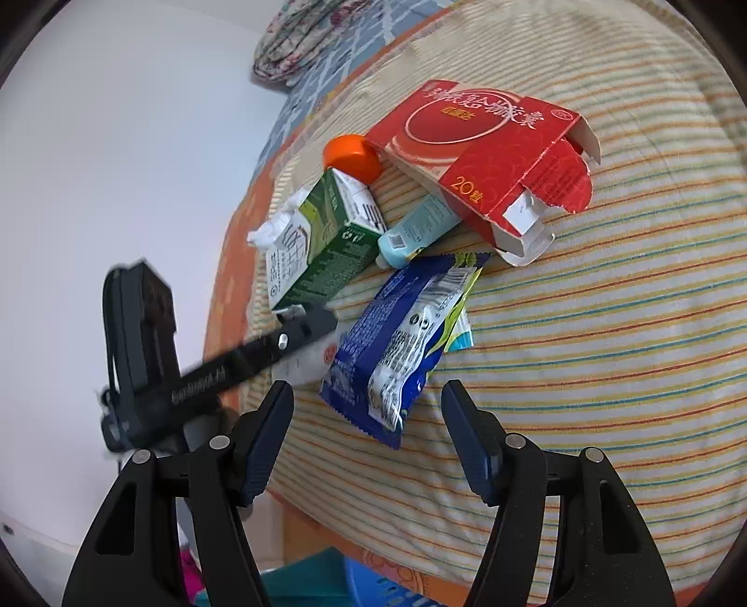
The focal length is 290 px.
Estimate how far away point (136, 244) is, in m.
0.667
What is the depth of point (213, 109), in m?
0.851
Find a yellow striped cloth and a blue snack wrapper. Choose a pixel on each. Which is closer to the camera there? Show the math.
Yellow striped cloth: pixel (613, 344), depth ~ 8.1 cm
Blue snack wrapper: pixel (398, 340), depth ~ 12.8 cm
Comparison: 8.1 < 12.8
Answer: yellow striped cloth
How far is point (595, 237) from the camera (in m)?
0.093
